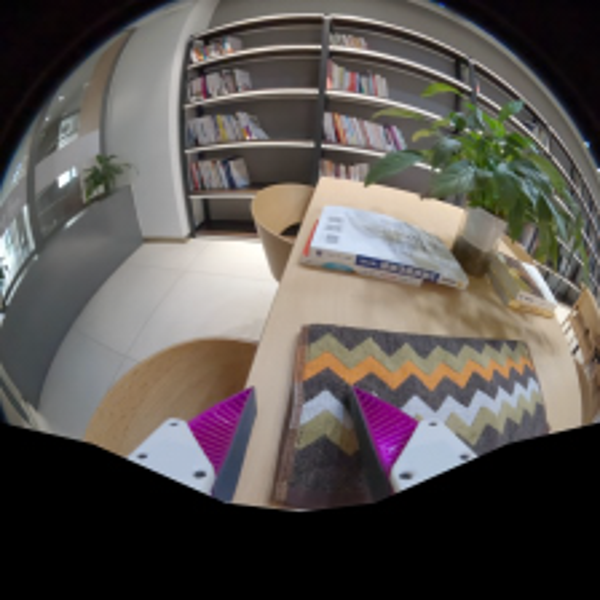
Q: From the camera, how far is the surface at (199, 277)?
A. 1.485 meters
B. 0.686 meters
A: A. 1.485 meters
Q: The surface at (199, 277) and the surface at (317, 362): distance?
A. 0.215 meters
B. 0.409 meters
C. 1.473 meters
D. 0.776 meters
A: C. 1.473 meters
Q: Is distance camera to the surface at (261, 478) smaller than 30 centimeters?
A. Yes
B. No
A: A. Yes
